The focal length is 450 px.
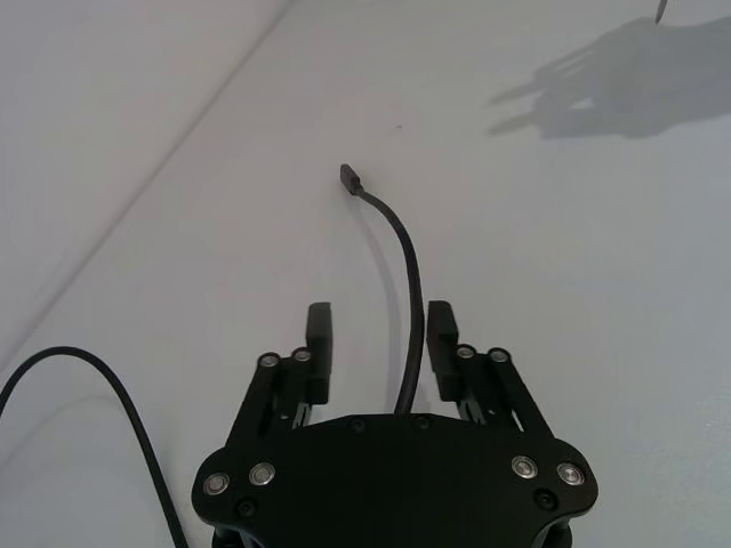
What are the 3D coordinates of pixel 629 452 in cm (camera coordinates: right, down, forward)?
(10.7, 7.1, 17.9)

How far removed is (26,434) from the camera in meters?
0.307

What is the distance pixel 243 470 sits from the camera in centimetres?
10.2

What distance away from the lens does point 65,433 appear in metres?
0.298

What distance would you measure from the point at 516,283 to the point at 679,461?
10.6 cm

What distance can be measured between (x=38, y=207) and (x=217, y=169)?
161 mm

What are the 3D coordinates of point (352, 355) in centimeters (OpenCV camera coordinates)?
(-0.7, 4.6, 26.0)

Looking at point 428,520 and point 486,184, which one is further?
point 486,184

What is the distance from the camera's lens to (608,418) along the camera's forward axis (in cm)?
18.8

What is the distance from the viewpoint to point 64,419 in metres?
0.306

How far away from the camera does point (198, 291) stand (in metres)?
0.347

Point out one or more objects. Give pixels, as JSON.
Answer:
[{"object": "small plug", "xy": [351, 176]}, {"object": "cable", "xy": [411, 287]}]

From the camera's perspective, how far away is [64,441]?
0.294 meters

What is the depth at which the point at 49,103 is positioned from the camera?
405mm

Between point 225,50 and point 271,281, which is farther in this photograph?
point 225,50

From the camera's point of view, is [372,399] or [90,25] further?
[90,25]

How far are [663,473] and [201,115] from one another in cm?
56.1

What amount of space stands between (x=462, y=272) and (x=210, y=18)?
0.507m
